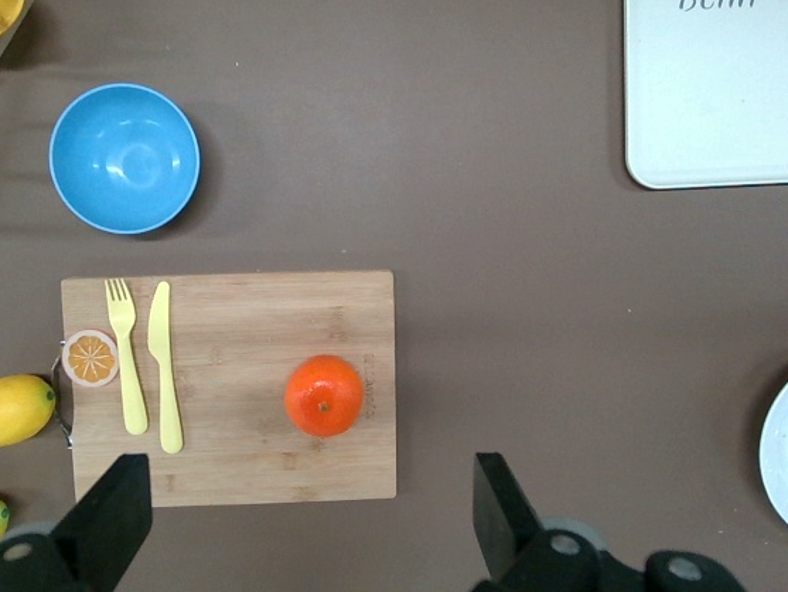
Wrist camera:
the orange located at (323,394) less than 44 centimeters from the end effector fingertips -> yes
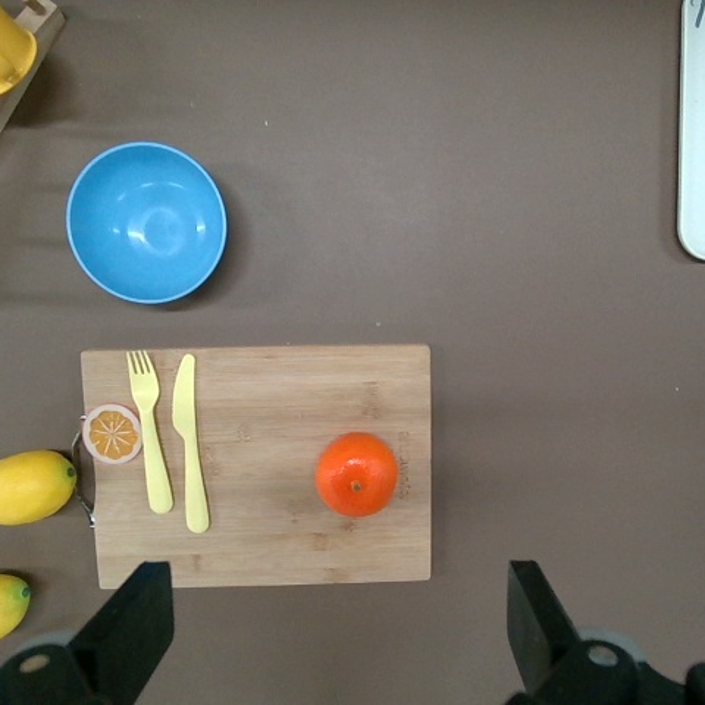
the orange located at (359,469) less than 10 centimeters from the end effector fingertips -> no
